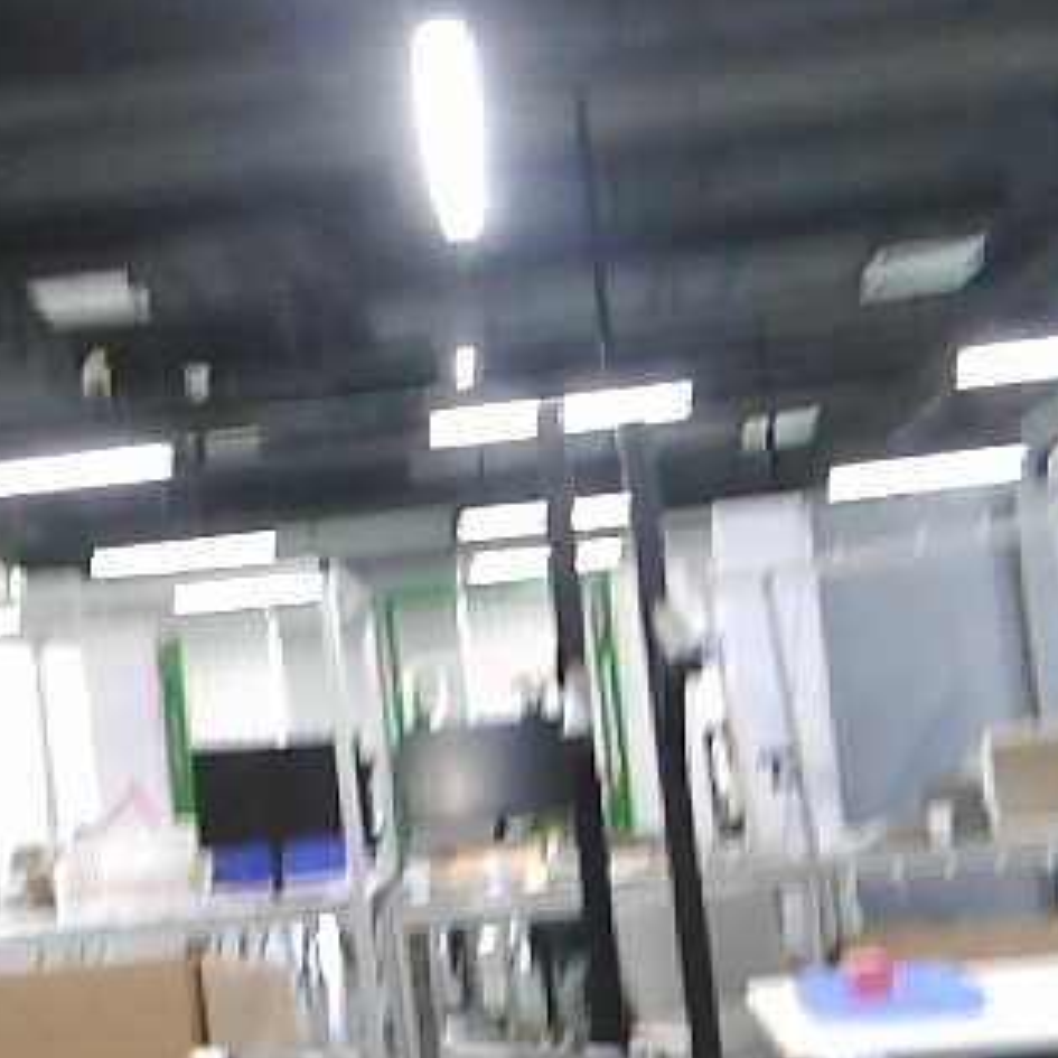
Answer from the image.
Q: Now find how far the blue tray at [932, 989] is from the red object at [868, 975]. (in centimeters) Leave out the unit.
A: 8.0
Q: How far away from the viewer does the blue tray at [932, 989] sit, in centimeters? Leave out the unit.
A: 214.9
